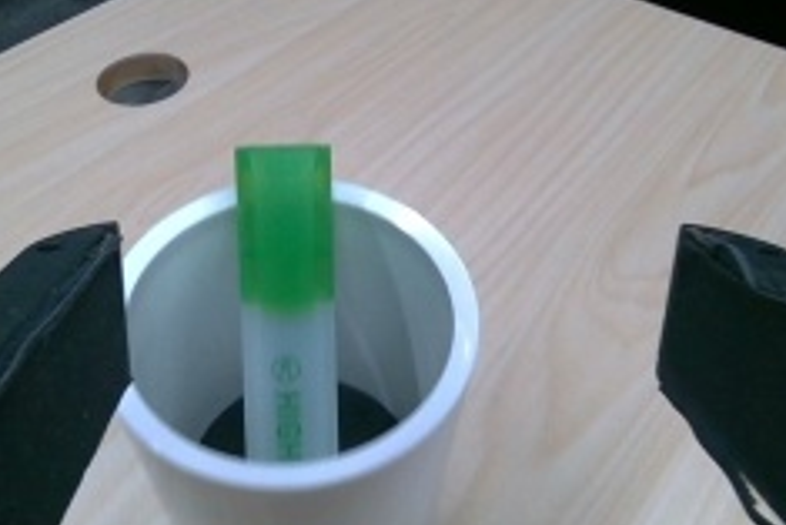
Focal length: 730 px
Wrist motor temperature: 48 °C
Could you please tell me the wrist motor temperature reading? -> 48 °C
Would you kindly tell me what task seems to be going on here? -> The gripper seems to be picking up or placing a highlighter in a white cup.
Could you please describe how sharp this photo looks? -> The photo looks rather soft and slightly blurry, with little fine detail.
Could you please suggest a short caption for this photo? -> Open gripper over a wooden table
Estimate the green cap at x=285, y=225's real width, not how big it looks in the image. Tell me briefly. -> I'd put it at 2.3 centimeters.
